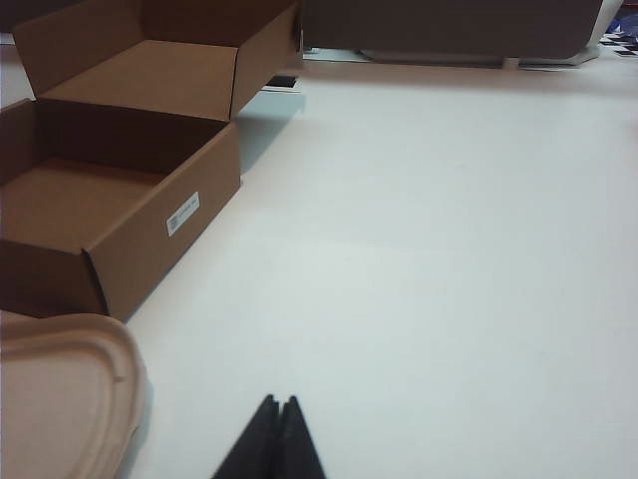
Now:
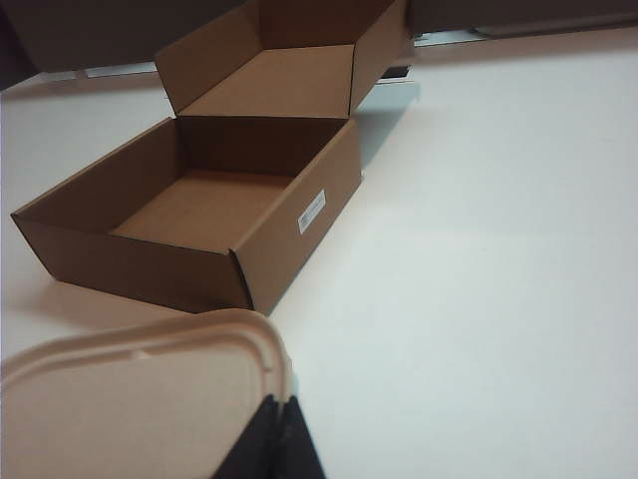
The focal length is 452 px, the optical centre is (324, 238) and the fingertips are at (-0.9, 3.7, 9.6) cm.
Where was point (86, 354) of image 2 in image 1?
out of view
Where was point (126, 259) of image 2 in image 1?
out of view
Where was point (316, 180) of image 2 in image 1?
[189, 181]
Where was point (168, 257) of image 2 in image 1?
[10, 255]
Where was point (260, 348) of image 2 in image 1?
[112, 355]
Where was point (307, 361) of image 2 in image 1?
[164, 368]
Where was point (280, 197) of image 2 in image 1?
[147, 196]
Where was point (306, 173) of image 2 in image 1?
[178, 173]
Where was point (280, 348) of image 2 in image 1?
[135, 356]
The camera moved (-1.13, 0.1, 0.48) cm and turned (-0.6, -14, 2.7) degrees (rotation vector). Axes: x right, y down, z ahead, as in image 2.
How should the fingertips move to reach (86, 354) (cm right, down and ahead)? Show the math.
Same point in image 1: out of view, so can't triangulate
Estimated depth ≈ 29.1 cm
Right of the camera = (x - centre x) · depth / focal length = (86 - 324) · 29.1 / 452 = -15.3 cm
Down from the camera = (y - centre y) · depth / focal length = (354 - 238) · 29.1 / 452 = 7.5 cm
Offset = (right, down, depth) - fingertips = (-15.3, 7.5, 29.1) - (-0.9, 3.7, 9.6) = (-14.4, 3.8, 19.5) cm
Between the fingers? no
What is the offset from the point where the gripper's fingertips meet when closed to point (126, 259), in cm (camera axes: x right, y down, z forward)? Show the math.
Same point in image 1: out of view, so can't triangulate
Estimated depth ≈ 30.8 cm
Right of the camera = (x - centre x) · depth / focal length = (126 - 324) · 30.8 / 452 = -13.5 cm
Down from the camera = (y - centre y) · depth / focal length = (259 - 238) · 30.8 / 452 = 1.4 cm
Offset = (right, down, depth) - fingertips = (-13.5, 1.4, 30.8) - (-0.9, 3.7, 9.6) = (-12.6, -2.3, 21.2) cm
Between the fingers? no
